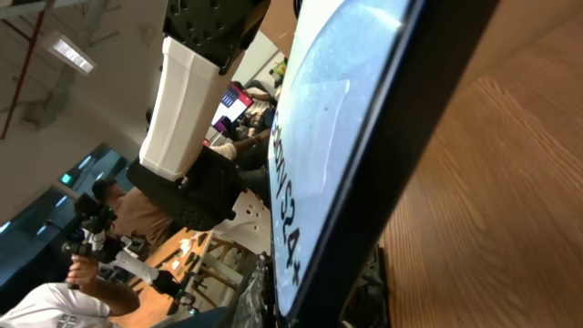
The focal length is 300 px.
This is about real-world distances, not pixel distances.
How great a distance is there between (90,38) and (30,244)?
8.425 feet

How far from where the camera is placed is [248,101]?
9.647 feet

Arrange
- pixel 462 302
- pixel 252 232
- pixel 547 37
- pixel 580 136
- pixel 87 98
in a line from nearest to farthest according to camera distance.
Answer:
1. pixel 252 232
2. pixel 462 302
3. pixel 580 136
4. pixel 547 37
5. pixel 87 98

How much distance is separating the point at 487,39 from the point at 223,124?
90.40 inches

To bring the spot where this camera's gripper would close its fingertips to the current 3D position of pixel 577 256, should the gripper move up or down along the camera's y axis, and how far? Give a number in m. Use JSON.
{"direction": "down", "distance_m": 0.089}

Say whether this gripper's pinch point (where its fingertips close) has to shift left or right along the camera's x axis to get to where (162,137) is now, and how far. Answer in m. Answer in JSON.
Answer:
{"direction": "left", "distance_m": 0.138}

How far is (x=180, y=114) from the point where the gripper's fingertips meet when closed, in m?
0.25

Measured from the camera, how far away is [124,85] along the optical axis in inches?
148.15

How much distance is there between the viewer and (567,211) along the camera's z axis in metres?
0.42

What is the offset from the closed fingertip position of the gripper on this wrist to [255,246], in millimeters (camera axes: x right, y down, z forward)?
(-46, 84, 321)

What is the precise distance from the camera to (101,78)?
367.2 cm

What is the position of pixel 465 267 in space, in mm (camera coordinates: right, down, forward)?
(291, 172, 480)

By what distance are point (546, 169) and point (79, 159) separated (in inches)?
174.95

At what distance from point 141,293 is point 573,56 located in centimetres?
216.8

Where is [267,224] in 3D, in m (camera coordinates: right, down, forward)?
(-0.029, 0.086, 0.408)

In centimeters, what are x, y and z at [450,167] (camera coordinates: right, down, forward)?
(35.8, 1.1, 65.0)

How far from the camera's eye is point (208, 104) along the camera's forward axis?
0.965 feet

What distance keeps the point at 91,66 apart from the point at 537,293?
4094 mm

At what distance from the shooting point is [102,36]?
11.802ft

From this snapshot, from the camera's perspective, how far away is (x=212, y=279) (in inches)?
112.10

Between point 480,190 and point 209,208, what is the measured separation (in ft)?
1.63

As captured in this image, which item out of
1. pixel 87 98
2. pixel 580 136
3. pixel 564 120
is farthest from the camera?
pixel 87 98

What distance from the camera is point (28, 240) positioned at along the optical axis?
3462mm

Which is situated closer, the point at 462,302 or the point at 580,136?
the point at 462,302

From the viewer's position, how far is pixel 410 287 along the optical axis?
0.53m

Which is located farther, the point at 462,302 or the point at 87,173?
the point at 87,173

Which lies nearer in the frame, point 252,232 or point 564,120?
point 252,232
